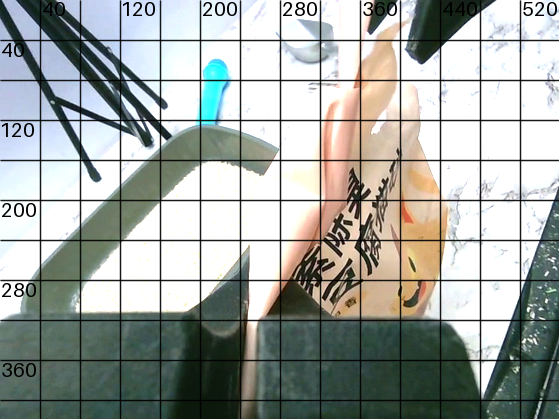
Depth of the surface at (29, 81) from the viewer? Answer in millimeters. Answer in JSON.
{"result_mm": 559}

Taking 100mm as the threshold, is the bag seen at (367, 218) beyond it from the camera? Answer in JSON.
{"result": true}

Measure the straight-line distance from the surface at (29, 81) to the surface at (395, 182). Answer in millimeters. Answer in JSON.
{"result_mm": 626}

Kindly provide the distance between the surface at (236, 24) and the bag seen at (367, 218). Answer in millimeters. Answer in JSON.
{"result_mm": 805}

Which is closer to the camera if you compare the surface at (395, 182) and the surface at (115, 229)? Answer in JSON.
{"result": "surface at (395, 182)"}

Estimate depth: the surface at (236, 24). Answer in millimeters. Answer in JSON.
{"result_mm": 823}

